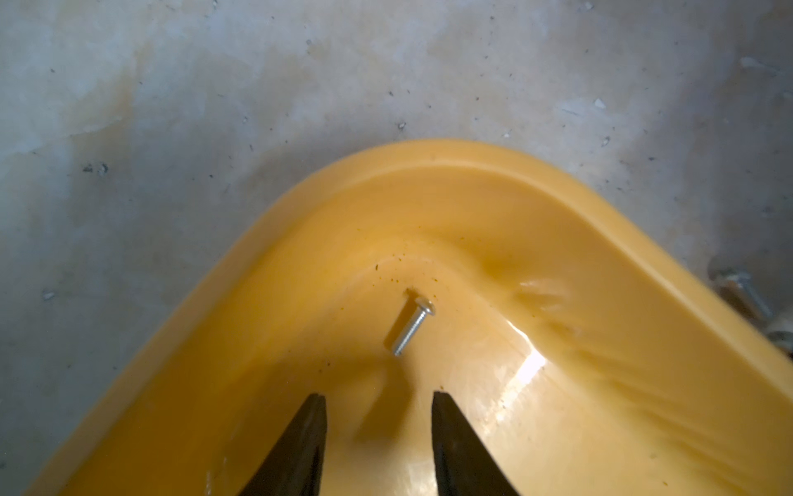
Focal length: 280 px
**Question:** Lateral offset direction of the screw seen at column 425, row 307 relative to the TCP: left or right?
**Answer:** right

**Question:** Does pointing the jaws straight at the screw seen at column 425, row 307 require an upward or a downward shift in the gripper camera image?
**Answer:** up

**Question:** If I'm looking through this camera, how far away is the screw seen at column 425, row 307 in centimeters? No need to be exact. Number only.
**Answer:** 10

